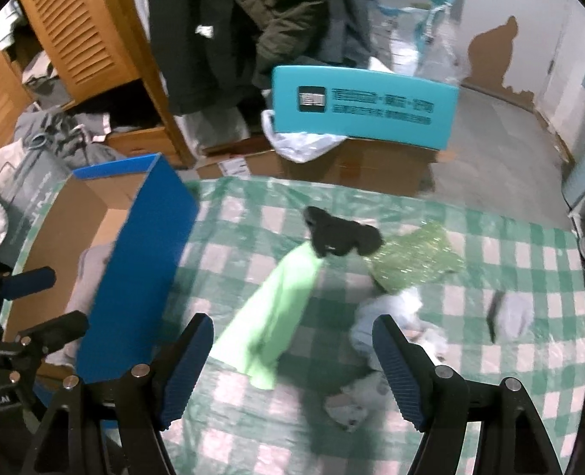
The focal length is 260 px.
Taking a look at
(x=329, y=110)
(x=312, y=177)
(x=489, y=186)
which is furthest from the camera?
(x=489, y=186)

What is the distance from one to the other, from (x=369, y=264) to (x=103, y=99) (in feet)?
3.872

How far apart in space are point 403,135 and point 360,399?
17.19 inches

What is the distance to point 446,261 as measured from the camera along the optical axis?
24.8 centimetres

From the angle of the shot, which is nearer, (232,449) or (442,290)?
(232,449)

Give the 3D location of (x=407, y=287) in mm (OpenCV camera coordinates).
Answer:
(114, 48, 241)

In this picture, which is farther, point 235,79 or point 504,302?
point 235,79

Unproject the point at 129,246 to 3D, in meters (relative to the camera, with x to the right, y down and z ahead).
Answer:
(-0.157, 0.007, 0.218)

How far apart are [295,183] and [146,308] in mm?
233

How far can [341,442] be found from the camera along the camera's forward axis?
198mm

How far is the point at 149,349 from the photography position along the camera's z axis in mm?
247

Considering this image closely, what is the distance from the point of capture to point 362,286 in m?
0.282

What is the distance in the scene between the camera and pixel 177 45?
15.89 inches

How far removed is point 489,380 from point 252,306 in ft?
0.956

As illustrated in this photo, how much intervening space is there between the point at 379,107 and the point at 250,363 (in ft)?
1.455

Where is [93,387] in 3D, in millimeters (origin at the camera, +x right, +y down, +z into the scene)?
(-68, 50, 59)

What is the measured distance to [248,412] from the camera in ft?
0.727

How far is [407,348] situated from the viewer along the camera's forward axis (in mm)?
83

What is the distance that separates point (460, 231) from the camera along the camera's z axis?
28.2 centimetres

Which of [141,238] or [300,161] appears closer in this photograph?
[141,238]

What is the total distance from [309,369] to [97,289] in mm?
218

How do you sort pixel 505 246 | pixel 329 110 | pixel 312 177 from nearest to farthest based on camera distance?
pixel 505 246, pixel 329 110, pixel 312 177

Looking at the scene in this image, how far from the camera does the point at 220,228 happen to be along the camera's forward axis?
1.039 feet
